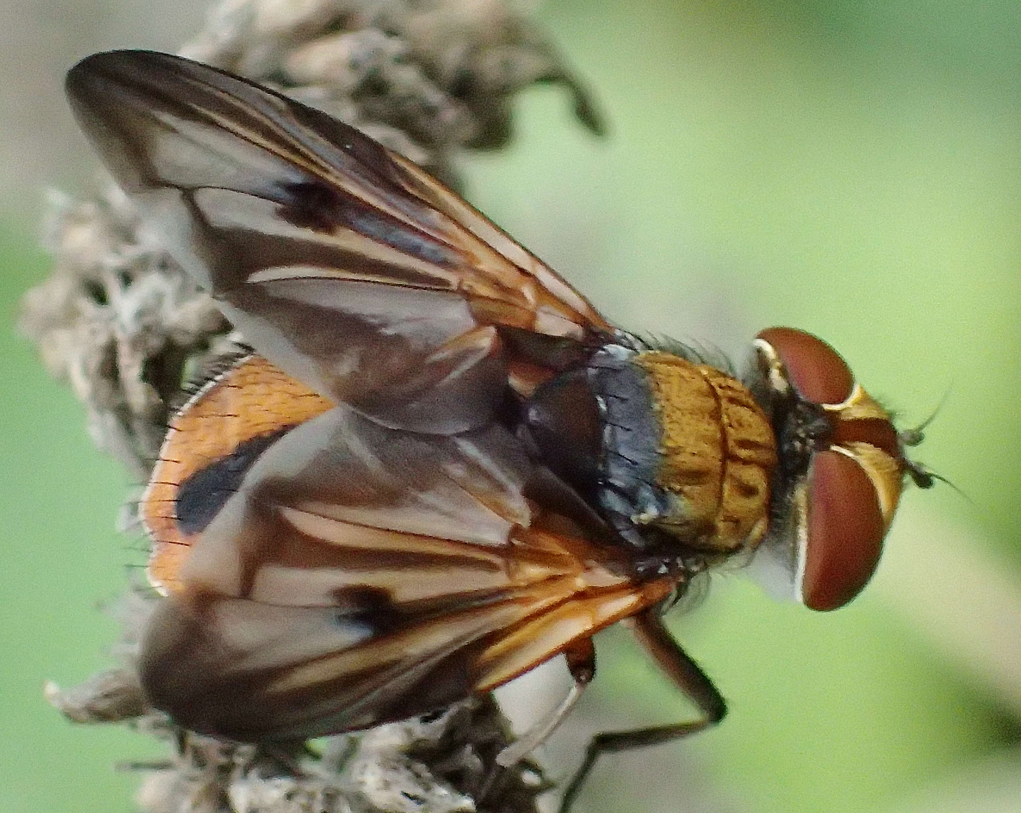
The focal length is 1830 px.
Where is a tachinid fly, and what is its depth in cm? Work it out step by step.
Pixel: (441, 436)
Edges: (73, 106), (833, 608)
Size in the image = sqrt((833 - 73)**2 + (608 - 106)**2) = 911 px
Real size ~ 1.1 cm
Depth = focal length * real size / size in the image = 1830 * 1.1 / 911 = 2.2 cm
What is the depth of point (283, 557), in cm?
2.0
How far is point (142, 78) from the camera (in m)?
0.021
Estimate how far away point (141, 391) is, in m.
0.024
